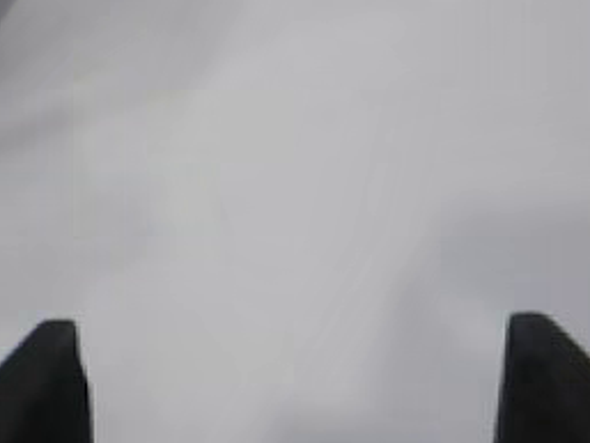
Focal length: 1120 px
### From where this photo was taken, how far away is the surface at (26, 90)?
44.4 cm

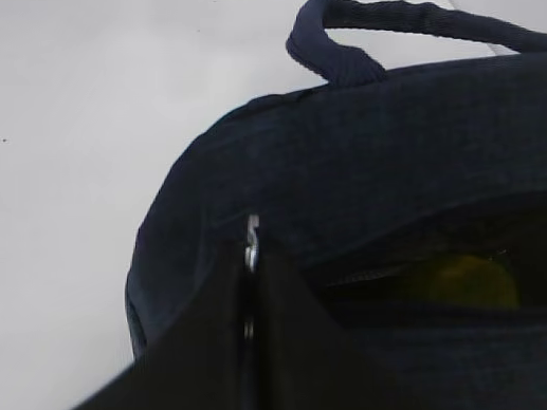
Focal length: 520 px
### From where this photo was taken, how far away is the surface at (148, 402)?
6.4 cm

